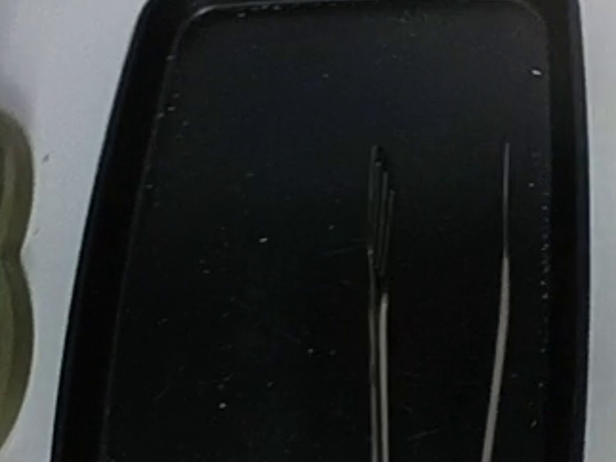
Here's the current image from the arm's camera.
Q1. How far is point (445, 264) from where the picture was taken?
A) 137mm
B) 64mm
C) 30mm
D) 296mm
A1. D)

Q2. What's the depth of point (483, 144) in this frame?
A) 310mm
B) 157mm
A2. A)

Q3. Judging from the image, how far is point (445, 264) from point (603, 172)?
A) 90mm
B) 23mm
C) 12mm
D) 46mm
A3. A)

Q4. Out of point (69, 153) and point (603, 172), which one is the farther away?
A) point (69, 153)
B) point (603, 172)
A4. A)

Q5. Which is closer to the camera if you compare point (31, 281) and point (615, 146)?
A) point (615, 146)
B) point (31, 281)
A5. A)

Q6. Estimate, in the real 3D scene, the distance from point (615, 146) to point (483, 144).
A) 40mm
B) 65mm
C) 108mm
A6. B)

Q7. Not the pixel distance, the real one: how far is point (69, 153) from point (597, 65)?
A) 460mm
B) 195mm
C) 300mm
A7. C)

